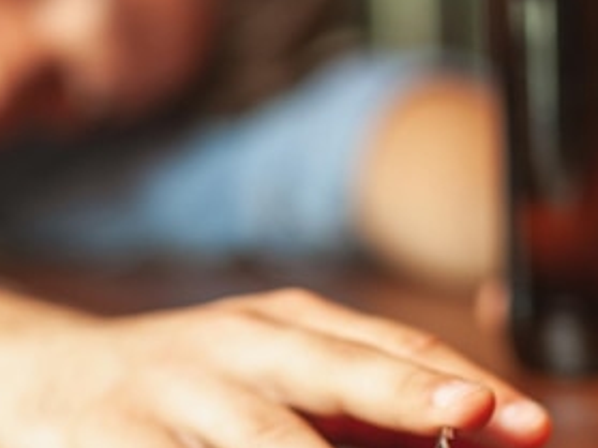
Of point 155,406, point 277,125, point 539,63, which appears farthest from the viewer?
point 277,125

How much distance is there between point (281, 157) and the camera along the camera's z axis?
158 cm

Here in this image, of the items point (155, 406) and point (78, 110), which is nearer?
point (155, 406)

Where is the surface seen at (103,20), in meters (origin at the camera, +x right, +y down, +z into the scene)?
(-0.15, -0.16, 1.35)

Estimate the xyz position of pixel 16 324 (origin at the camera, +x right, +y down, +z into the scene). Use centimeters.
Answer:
(-13, 4, 77)

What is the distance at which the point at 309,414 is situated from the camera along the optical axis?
0.68m

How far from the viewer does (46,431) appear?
69 centimetres

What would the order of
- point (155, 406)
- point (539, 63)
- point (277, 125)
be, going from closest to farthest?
point (155, 406)
point (539, 63)
point (277, 125)

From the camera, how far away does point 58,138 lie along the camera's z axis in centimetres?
163

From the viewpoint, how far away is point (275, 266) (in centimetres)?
145

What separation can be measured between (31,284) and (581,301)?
62cm

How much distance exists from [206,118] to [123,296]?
41 cm

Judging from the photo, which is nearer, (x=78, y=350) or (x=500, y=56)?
(x=78, y=350)

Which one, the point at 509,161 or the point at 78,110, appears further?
the point at 78,110

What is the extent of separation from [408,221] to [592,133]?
1.71 feet

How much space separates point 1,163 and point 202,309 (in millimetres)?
1004

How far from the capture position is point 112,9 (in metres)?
1.36

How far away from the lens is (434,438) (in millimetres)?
667

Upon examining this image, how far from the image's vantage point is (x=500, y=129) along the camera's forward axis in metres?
0.90

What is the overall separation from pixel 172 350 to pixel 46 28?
70 cm

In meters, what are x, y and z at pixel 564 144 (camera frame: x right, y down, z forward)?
(0.13, -0.04, 0.85)

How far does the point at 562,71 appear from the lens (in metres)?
0.84

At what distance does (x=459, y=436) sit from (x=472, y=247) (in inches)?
25.6
